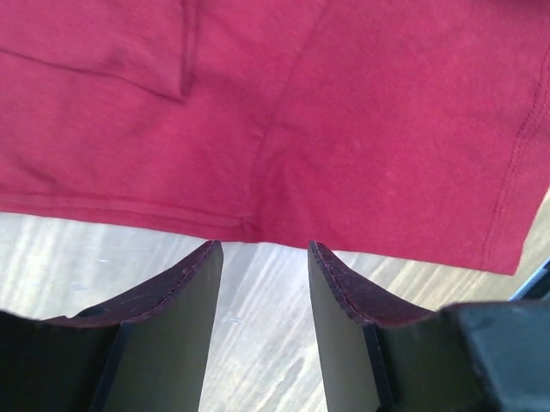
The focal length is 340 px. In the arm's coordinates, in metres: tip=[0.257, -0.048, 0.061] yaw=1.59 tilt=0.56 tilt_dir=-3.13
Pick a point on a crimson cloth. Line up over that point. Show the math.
Crimson cloth: at (376, 126)
Where the gripper would land: (266, 211)
Error right in the picture ~ 0.060 m
Error up in the picture ~ 0.048 m
Picture right, in the arm's axes = (cos(yaw), sin(yaw)) = (cos(1.59), sin(1.59)) = (-0.019, 1.000)
Picture up, in the arm's axes = (-sin(yaw), cos(yaw)) = (-1.000, -0.019)
Move = error right * picture right + error up * picture up = 0.060 * (-0.019, 1.000) + 0.048 * (-1.000, -0.019) = (-0.049, 0.059) m
New position = tip + move = (0.257, -0.048) + (-0.049, 0.059) = (0.208, 0.011) m
Distance to move = sqrt((-0.049)**2 + 0.059**2) = 0.077 m
Lined up before the move (within 0.02 m)? 0.077 >= 0.02, so no
